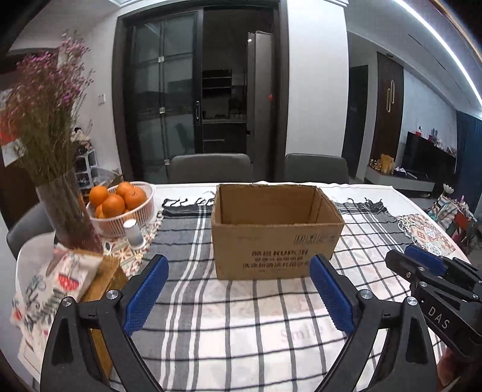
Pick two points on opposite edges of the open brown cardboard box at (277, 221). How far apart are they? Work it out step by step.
Physical size ≈ 20.8 cm
Opposite edges: (277, 184), (278, 279)
Size in the image = √((278 − 277)² + (279 − 184)²) = 95 px
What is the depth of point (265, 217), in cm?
45.0
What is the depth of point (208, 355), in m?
0.221
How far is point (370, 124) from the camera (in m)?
2.185
